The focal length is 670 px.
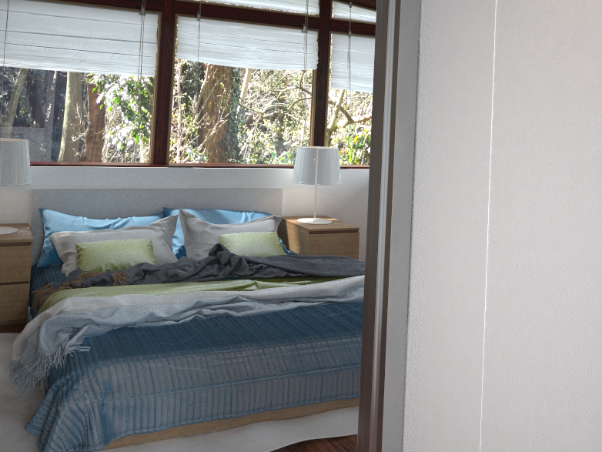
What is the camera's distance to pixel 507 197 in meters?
1.10

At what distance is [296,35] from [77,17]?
5.80 feet

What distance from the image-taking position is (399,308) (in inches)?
54.2

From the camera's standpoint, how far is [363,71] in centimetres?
586

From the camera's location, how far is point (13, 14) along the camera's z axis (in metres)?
4.67

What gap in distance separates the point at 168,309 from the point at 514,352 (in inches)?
104

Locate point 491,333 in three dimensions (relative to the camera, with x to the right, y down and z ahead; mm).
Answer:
(318, 175, 1165)

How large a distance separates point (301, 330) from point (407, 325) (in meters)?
2.09

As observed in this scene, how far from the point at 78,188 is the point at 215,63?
1.40m

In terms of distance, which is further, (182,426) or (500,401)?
(182,426)

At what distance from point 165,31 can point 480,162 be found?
4.43 meters

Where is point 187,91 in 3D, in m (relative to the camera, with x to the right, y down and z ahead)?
(-0.91, -1.06, 5.29)

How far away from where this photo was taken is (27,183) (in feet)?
14.5

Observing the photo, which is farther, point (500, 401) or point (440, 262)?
point (440, 262)

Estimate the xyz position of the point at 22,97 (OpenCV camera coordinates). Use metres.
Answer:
(-1.99, -0.92, 4.83)

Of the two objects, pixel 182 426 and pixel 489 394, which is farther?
pixel 182 426

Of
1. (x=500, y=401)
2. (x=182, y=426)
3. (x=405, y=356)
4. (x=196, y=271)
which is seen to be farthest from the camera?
(x=196, y=271)

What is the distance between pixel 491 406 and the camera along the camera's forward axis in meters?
1.18

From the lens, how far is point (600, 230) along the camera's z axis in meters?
0.93

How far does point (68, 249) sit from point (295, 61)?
7.63ft

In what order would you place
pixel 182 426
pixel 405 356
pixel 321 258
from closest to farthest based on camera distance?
pixel 405 356 → pixel 182 426 → pixel 321 258

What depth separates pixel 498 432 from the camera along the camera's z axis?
3.82 ft

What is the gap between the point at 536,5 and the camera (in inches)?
39.6
